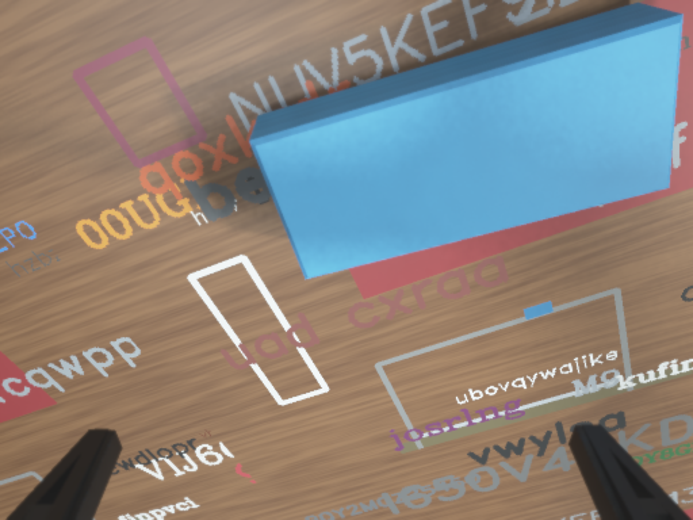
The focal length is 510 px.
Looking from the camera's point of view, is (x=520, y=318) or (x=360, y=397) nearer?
(x=520, y=318)

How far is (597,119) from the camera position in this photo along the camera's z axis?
0.459 ft

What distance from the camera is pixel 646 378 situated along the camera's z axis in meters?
0.23

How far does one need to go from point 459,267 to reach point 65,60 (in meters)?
0.15

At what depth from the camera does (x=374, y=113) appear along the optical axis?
137mm

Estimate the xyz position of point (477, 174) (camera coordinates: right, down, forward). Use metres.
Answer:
(0.038, -0.025, 0.148)

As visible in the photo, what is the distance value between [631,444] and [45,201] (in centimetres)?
29.0

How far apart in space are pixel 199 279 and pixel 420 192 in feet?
0.31

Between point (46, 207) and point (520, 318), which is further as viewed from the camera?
point (520, 318)

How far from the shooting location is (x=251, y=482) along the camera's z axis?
27.0cm

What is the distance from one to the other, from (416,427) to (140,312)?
13.9 cm

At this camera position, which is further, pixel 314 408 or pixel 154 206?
pixel 314 408

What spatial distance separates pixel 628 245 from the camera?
19.4 cm

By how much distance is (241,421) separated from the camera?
9.55 inches

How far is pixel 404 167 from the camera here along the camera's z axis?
0.15 metres

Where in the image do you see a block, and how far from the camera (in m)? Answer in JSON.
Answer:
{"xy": [477, 141], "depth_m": 0.142}

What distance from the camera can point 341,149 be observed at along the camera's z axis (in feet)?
0.47

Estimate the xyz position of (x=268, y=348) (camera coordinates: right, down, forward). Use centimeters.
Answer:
(-3.3, 3.8, 21.7)
